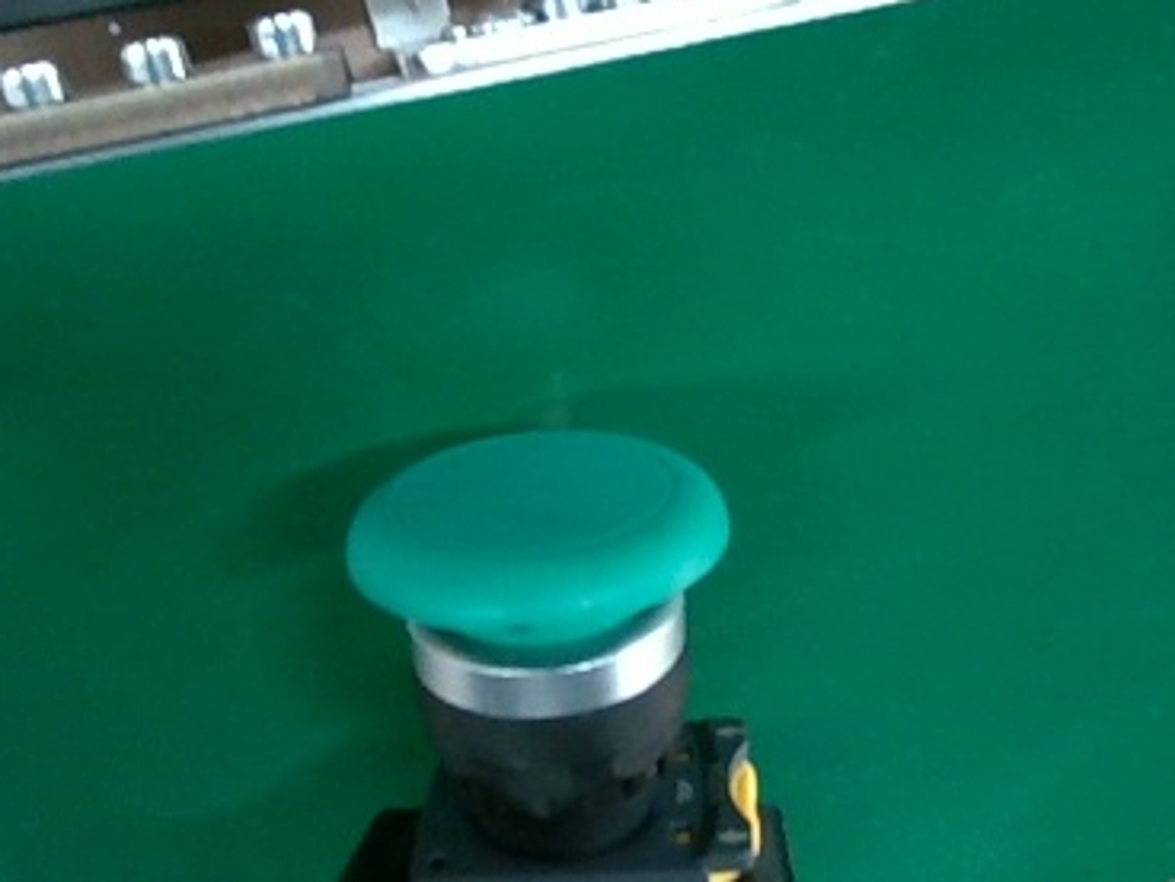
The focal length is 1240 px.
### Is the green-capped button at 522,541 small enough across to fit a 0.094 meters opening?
Yes

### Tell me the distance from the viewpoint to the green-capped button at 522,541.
From the lens, the green-capped button at 522,541 is about 12.3 centimeters away.

